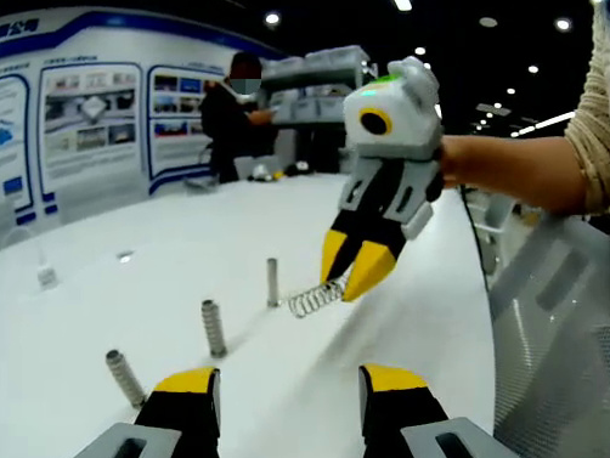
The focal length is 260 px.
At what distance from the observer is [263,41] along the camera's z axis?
2782 mm

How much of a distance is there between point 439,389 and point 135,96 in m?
2.49

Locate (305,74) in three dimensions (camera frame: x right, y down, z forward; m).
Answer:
(0.038, -1.702, 2.483)

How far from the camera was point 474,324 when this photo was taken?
24.2 cm

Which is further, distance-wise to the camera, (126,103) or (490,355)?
(126,103)

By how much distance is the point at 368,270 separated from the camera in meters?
0.18

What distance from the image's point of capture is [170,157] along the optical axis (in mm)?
2109

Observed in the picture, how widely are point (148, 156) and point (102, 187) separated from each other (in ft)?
4.30

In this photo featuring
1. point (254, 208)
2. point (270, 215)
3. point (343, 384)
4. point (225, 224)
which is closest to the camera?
point (343, 384)

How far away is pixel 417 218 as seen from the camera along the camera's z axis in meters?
0.18

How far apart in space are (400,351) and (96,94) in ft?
7.78

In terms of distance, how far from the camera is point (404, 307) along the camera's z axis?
286 millimetres

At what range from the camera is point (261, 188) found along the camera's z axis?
1136 mm

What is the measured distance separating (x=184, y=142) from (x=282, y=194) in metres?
1.76

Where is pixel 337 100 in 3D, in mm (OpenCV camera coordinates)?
(349, -1328, 2417)

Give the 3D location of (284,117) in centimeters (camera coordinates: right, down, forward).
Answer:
(-20.4, -125.1, 269.0)

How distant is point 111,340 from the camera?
0.650 feet

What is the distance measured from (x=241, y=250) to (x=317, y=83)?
288.4 centimetres

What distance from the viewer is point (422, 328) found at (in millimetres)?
246

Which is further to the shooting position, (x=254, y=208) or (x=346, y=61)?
(x=346, y=61)

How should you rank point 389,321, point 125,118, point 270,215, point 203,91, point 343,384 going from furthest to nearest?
point 203,91
point 125,118
point 270,215
point 389,321
point 343,384

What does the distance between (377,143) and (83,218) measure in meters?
1.06

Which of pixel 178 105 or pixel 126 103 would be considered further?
pixel 178 105
